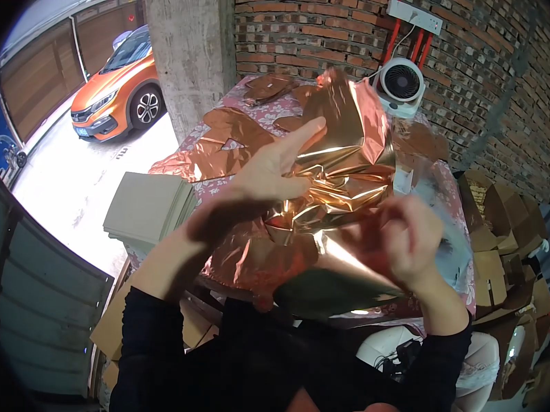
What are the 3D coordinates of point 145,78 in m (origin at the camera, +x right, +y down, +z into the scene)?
(-1.720, -1.614, 1.974)

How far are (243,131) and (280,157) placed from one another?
506mm

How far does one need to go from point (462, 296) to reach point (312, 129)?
1.836 feet

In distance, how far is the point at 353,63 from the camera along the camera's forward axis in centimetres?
82.4

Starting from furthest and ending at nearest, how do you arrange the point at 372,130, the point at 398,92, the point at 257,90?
the point at 257,90, the point at 398,92, the point at 372,130

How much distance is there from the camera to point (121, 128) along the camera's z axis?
208.5cm

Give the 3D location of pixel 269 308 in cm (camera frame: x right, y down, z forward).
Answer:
(-1.4, 20.4, 38.7)

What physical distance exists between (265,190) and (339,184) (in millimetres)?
97

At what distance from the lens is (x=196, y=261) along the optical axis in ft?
0.85

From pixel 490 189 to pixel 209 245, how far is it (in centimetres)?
178.6

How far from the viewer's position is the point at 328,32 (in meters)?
0.73

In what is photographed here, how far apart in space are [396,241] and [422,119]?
3.278 feet

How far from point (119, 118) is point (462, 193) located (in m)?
3.48

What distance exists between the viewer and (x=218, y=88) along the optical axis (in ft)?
3.31

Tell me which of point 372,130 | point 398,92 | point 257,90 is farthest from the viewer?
point 257,90

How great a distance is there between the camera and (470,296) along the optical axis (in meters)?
0.34

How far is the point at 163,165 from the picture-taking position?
587 millimetres

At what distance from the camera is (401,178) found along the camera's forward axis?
482mm

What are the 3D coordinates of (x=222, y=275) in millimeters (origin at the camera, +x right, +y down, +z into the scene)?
(-110, 144, 414)

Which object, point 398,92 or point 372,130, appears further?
point 398,92

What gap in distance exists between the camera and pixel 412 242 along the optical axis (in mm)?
170

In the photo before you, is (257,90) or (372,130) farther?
(257,90)
